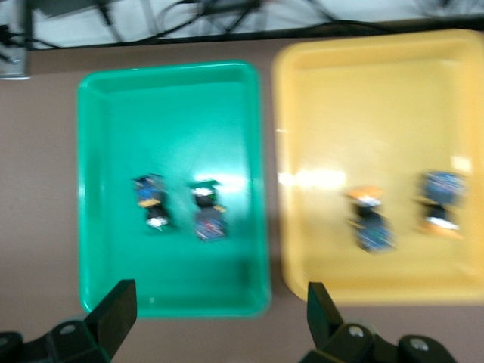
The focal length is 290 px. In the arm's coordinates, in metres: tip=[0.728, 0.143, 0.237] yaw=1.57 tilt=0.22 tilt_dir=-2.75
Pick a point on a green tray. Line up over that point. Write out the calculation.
Green tray: at (182, 124)
Where the gripper would land: (249, 242)
Error right in the picture: about -0.091 m
Error up in the picture: about 0.165 m
Picture right, in the arm's axes = (cos(yaw), sin(yaw)) = (cos(1.57), sin(1.57)) = (0.001, 1.000)
Picture up, in the arm's axes = (-sin(yaw), cos(yaw)) = (-1.000, 0.001)
Move = error right * picture right + error up * picture up = -0.091 * (0.001, 1.000) + 0.165 * (-1.000, 0.001) = (-0.165, -0.091) m
Goal = tip + move = (0.728, 0.143) + (-0.165, -0.091) = (0.563, 0.052) m
Length of the move = sqrt((-0.165)^2 + (-0.091)^2) = 0.188 m
Already lined up (within 0.02 m)? 0.188 >= 0.02, so no
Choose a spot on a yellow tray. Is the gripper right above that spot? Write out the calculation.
Yellow tray: at (380, 111)
Where the gripper would land: (249, 242)
Error right in the picture: about 0.181 m
Error up in the picture: about 0.171 m
Picture right, in the arm's axes = (cos(yaw), sin(yaw)) = (cos(1.57), sin(1.57)) = (0.001, 1.000)
Picture up, in the arm's axes = (-sin(yaw), cos(yaw)) = (-1.000, 0.001)
Move = error right * picture right + error up * picture up = 0.181 * (0.001, 1.000) + 0.171 * (-1.000, 0.001) = (-0.171, 0.181) m
Goal = tip + move = (0.728, 0.143) + (-0.171, 0.181) = (0.557, 0.324) m
Length of the move = sqrt((-0.171)^2 + 0.181^2) = 0.249 m
Lined up (within 0.02 m)? 0.249 >= 0.02, so no
